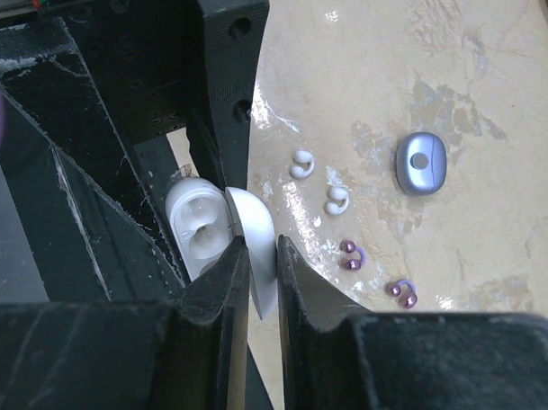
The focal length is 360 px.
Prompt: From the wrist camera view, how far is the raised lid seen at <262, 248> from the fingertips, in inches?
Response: ~0.6 inches

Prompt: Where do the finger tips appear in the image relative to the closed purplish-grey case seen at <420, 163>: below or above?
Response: below

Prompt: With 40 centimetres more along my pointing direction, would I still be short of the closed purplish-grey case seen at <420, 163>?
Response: no

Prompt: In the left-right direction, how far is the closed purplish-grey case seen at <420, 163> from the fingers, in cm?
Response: 14.9 centimetres to the right

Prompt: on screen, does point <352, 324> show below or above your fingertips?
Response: below

